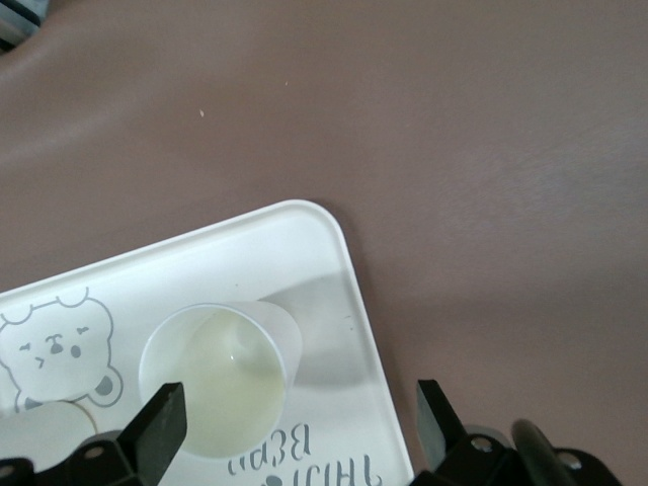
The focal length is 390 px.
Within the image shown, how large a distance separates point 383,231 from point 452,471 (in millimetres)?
181

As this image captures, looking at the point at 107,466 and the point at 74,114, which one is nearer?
the point at 107,466

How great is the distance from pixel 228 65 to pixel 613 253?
0.28 m

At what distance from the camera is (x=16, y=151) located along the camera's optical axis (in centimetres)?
30.5

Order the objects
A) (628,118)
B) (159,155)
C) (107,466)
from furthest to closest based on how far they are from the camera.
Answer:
1. (159,155)
2. (628,118)
3. (107,466)

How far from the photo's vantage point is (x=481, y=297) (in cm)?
25.2

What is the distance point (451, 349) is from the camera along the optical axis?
0.26 m

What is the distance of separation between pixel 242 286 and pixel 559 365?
8.36 inches

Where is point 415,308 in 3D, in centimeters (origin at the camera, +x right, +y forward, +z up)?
(5.9, 25.9, -4.2)

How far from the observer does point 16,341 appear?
30.3 cm

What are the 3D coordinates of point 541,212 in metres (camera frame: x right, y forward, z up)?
(0.136, 0.247, 0.021)

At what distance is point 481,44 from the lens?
9.96 inches

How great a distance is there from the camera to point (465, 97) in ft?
0.83

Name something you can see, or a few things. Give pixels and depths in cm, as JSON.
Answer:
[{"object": "tray", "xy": [253, 254], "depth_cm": 27.1}]

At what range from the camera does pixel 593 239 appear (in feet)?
0.79

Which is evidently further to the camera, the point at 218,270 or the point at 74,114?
the point at 74,114

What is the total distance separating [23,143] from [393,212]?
0.29m

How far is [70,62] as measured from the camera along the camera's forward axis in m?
0.30
